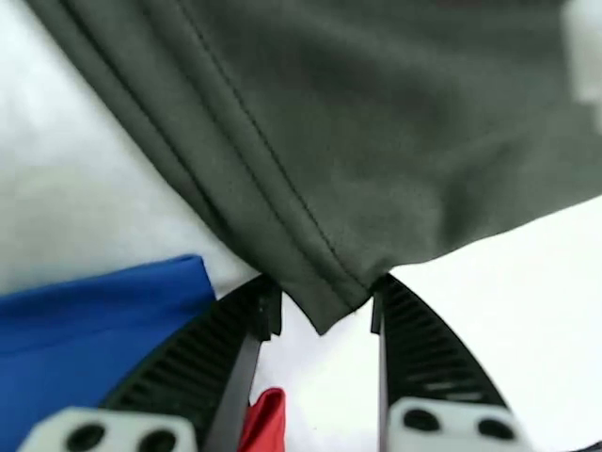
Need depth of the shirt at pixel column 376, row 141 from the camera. The depth is 4.5 inches.
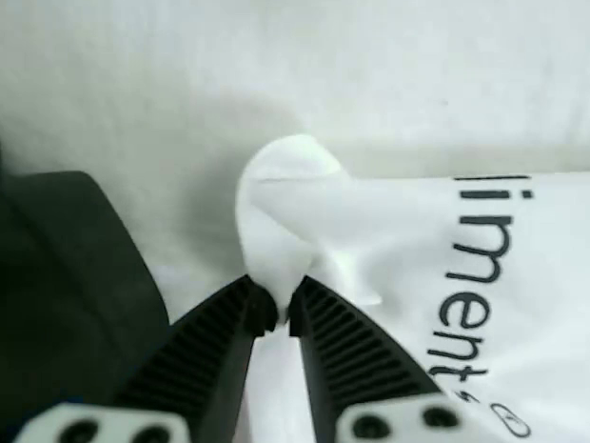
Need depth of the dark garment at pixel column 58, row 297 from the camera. The depth is 4.3 inches.
